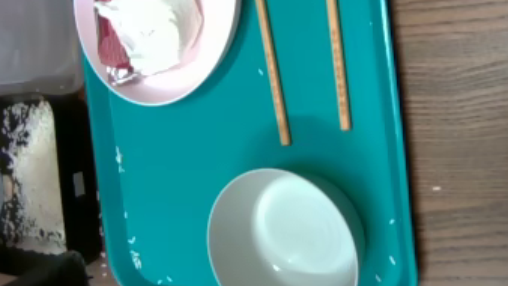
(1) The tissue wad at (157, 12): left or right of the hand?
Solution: Left, I think.
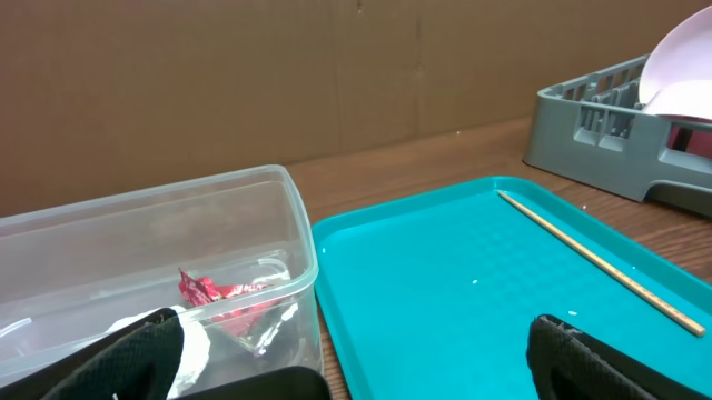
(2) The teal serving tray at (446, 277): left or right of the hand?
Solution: Right, I think.
